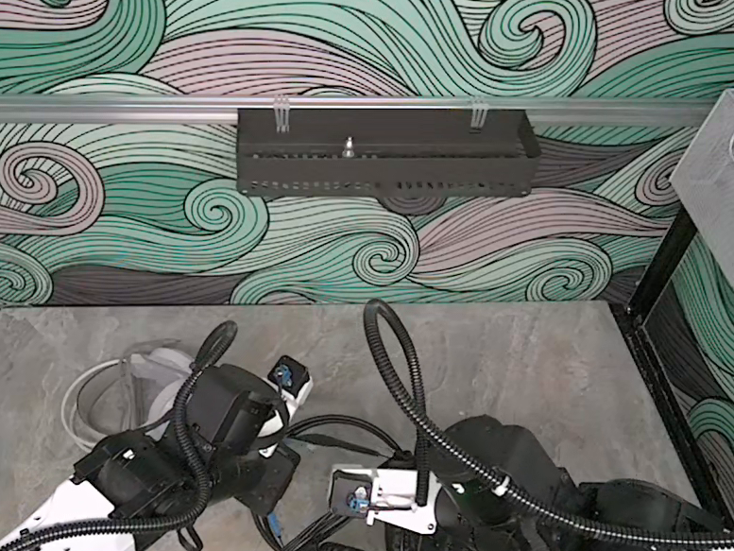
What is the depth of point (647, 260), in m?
1.219
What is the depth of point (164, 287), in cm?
124.1
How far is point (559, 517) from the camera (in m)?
0.421
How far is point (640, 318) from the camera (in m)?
1.288
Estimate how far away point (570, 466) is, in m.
1.042
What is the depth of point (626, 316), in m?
1.288
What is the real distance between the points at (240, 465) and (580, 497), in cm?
28.1
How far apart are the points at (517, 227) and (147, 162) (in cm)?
62.4
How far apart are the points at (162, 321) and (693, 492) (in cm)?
89.4
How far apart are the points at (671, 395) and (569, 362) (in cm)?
19.2
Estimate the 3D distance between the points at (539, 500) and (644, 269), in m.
0.954
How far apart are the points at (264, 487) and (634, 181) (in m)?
0.833
